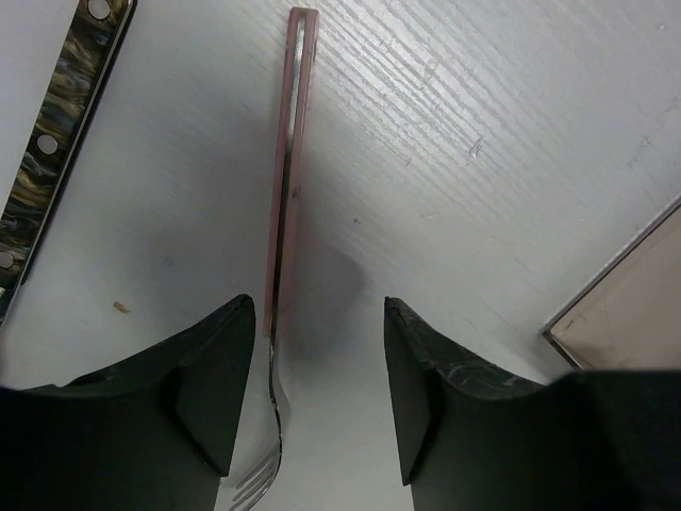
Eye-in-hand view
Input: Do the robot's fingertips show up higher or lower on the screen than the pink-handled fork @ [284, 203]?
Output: lower
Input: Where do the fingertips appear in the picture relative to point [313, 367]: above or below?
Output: above
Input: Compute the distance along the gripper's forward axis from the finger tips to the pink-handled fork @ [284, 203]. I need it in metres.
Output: 0.033 metres
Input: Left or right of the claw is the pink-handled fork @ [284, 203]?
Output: left
